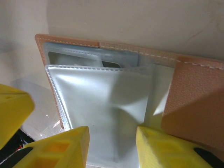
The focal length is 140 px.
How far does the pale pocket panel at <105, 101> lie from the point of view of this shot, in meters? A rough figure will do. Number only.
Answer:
0.09
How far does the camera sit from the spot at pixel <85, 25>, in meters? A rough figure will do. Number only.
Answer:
0.08
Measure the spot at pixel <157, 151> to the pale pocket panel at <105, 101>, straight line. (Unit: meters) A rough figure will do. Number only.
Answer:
0.04
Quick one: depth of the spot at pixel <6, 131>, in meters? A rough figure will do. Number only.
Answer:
0.10
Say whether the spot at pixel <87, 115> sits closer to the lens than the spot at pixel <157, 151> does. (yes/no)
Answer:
No.
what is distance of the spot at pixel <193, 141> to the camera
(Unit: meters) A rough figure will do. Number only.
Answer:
0.07
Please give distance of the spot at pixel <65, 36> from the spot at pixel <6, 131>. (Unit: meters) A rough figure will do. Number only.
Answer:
0.08
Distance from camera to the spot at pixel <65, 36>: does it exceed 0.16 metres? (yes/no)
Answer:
No.
